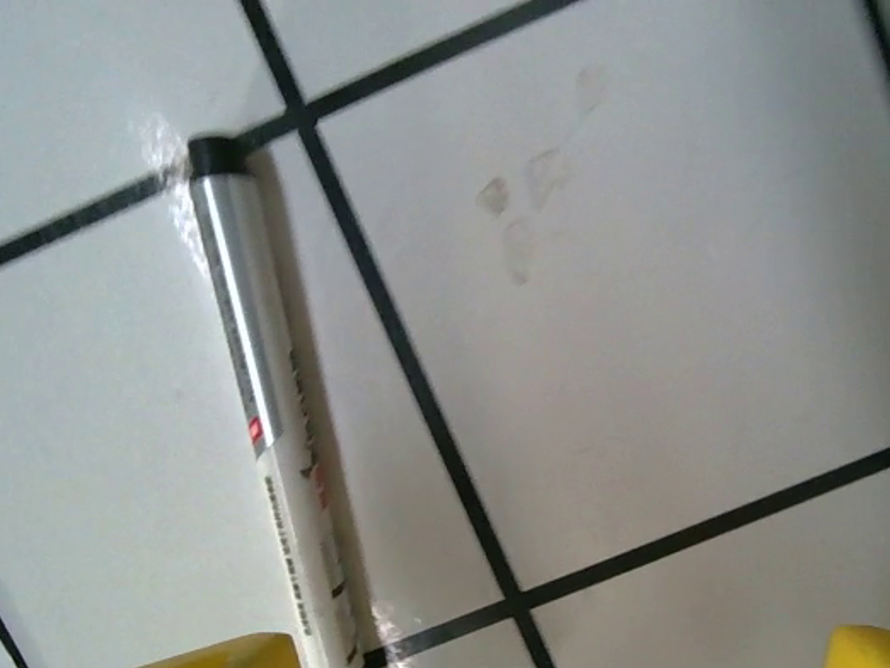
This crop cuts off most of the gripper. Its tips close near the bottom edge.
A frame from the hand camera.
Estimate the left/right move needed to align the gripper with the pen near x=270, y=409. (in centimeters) Left 5.2 cm
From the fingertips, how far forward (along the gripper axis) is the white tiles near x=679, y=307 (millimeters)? Approximately 51 mm
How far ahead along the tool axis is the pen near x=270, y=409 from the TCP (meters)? Approximately 0.041 m
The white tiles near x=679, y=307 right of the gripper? Yep
